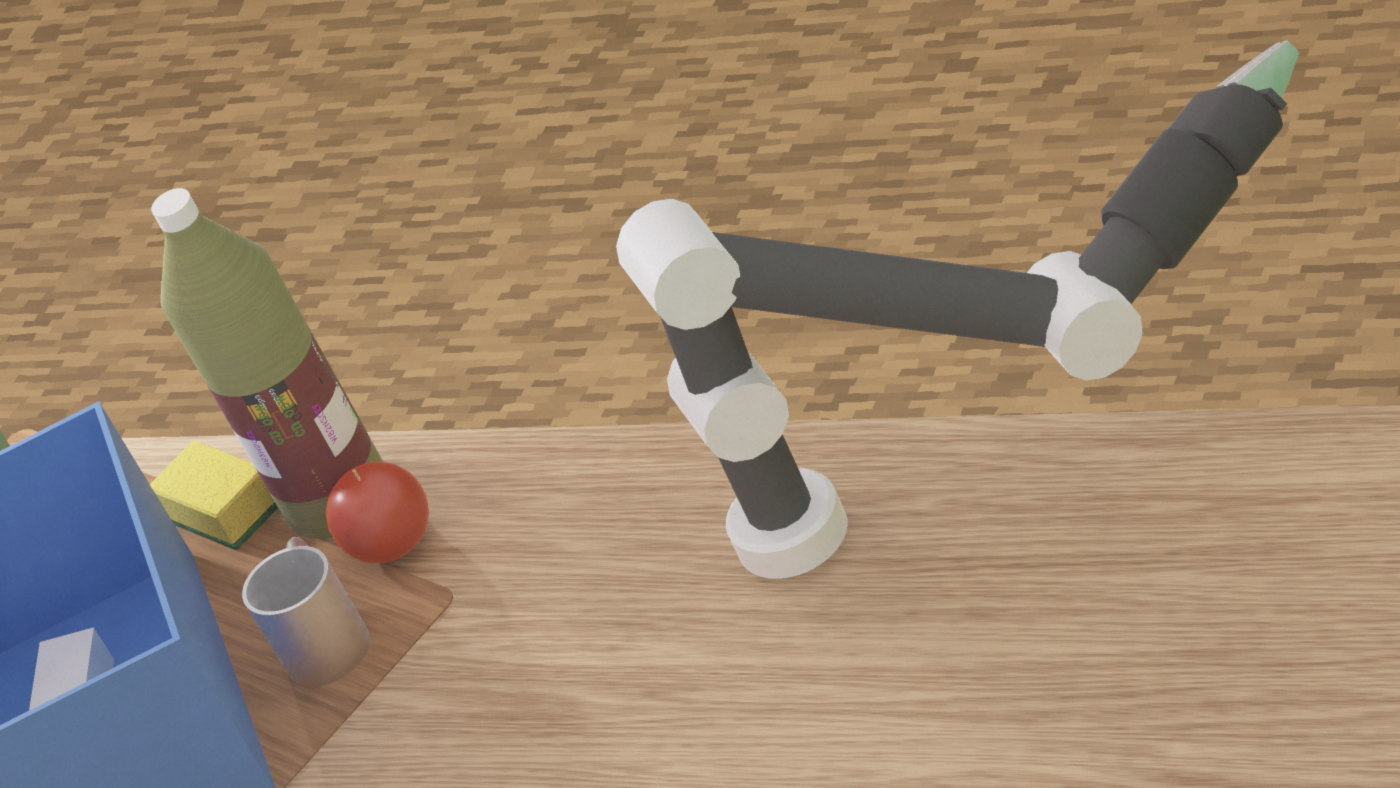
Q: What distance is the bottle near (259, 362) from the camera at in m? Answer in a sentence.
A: It's roughly 2.89 metres from the lens.
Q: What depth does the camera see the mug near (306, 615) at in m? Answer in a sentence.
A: The mug near (306, 615) sits about 2.84 metres away.
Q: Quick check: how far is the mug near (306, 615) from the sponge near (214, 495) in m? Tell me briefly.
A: Around 0.22 metres.
